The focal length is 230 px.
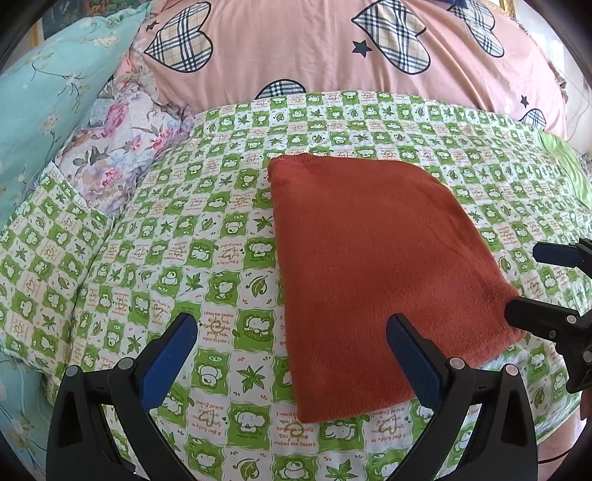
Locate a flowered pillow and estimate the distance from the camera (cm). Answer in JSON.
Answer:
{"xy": [122, 137], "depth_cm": 37.9}

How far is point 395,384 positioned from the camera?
15.4 cm

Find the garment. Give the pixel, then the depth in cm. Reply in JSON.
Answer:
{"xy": [377, 274], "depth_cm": 20.7}

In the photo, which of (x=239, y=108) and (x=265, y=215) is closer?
(x=265, y=215)

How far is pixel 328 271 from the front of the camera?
8.69 inches

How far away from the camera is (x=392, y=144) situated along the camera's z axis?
37.0 cm

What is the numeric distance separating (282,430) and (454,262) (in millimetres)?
228

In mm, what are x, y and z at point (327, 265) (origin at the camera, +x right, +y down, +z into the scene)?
(36, 17, 224)

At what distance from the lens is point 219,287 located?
0.255 metres

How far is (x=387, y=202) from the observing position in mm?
250

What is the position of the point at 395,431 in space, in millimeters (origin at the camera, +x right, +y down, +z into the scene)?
(90, 157, 134)

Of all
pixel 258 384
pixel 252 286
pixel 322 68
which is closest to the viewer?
pixel 258 384

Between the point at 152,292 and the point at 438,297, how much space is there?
12.83 inches

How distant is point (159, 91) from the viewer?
426 millimetres

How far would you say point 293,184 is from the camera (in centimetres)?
28.9

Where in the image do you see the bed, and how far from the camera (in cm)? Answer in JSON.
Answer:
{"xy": [207, 237], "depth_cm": 30.2}

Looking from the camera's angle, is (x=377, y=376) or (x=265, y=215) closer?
(x=377, y=376)

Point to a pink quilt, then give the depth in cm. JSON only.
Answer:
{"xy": [333, 56], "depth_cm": 36.3}

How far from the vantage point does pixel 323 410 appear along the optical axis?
0.149 metres

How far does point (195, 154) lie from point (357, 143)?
1.076ft

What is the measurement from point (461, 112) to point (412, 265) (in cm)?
50.2
